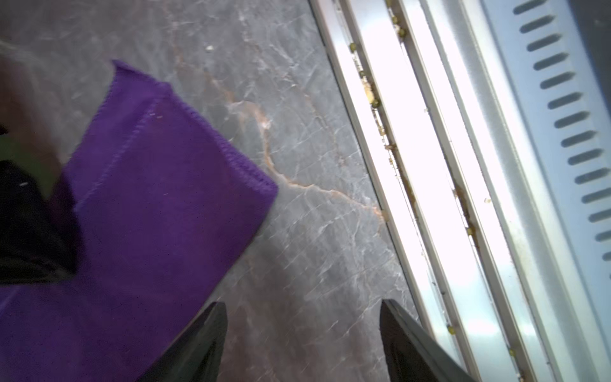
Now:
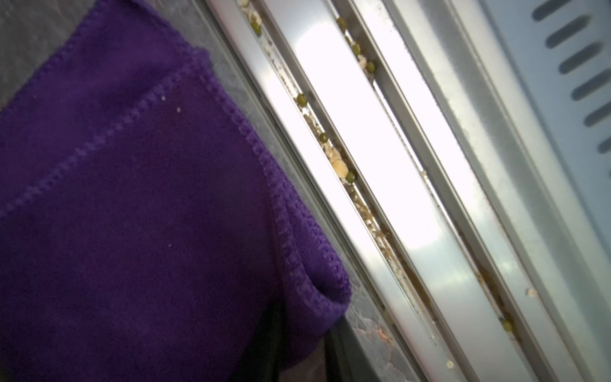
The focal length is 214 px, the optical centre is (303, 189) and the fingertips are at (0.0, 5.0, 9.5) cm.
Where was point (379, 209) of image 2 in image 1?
[391, 130]
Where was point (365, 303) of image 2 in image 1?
[368, 186]
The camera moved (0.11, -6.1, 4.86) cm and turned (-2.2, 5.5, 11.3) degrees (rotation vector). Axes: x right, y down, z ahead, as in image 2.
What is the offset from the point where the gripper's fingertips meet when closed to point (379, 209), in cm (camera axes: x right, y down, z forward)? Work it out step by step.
Match in image 1: (391, 130)
Lens distortion: small
Corrected for the turn = (391, 130) rotated by (2.2, -5.5, -11.3) degrees = (355, 109)
Shift in y = 109 - 209 = -100 px
Pixels from centre = 109 - 189 = -80 px
Depth = (focal length × move down - pixels from centre × move ahead) / shift = (214 × (-6.1) - (-80) × 4.86) / (-100) = (-1305.4 - (-388.8)) / (-100) = -916.6 / (-100) = 9.2 cm
Right of the camera = (x - centre x) × depth / focal length = (379 - 303) × 9.2 / 214 = 3.3 cm
Down from the camera = (y - centre y) × depth / focal length = (209 - 189) × 9.2 / 214 = 0.9 cm
Offset = (right, down, depth) - fingertips = (3.3, 0.9, 9.2) - (0.0, 5.0, 9.5) = (3.3, -4.1, -0.3) cm
Is that point where the fingertips would close? no
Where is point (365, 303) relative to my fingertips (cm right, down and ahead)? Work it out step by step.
Match in image 1: (368, 186)
Lens distortion: small
Corrected for the turn = (368, 186) rotated by (2.2, -5.5, -11.3) degrees = (344, 168)
Shift in y = 168 - 303 = -135 px
Pixels from centre = 168 - 189 = -21 px
Depth = (focal length × move down - pixels from centre × move ahead) / shift = (214 × (-6.1) - (-21) × 4.86) / (-135) = (-1305.4 - (-102.06)) / (-135) = -1203.34 / (-135) = 8.9 cm
Right of the camera ≈ 2.6 cm
Down from the camera ≈ 4.5 cm
Offset = (right, down, depth) - fingertips = (2.6, 4.5, 8.9) - (0.0, 5.0, 9.5) = (2.6, -0.5, -0.6) cm
Is that point where the fingertips would close? maybe
